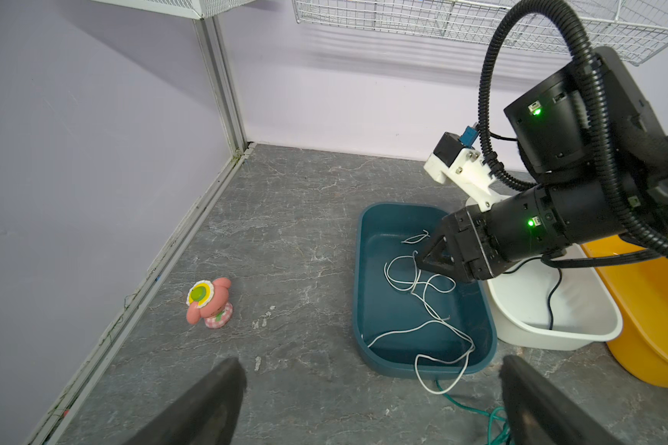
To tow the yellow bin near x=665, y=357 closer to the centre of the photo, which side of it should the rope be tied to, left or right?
left
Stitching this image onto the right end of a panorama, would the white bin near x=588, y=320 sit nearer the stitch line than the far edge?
no
